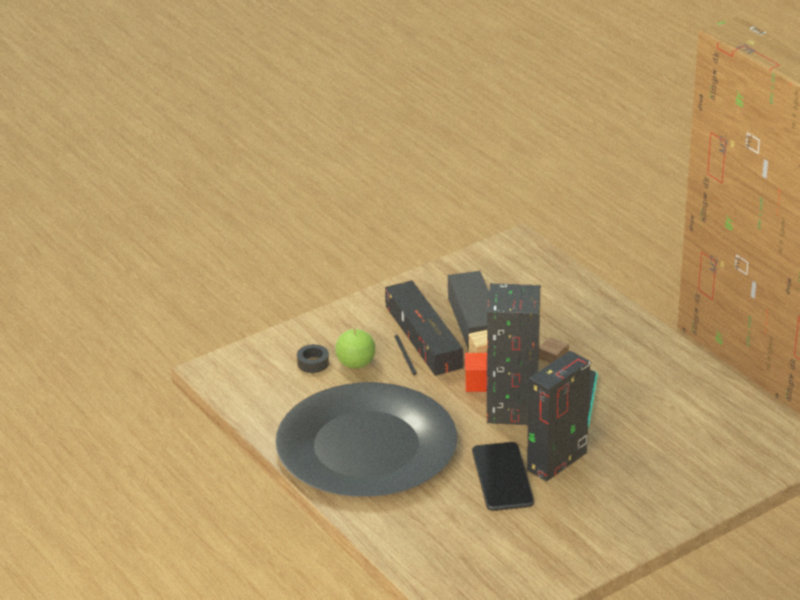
The plate located at (366, 439) sits 3.06 meters from the camera.
The spot at pixel (304, 581) is at a depth of 4.01 meters.
The block located at (469, 302) is at a depth of 3.27 meters.
Of the spot at pixel (696, 553) and the box located at (424, 328), the one with the larger depth is the spot at pixel (696, 553).
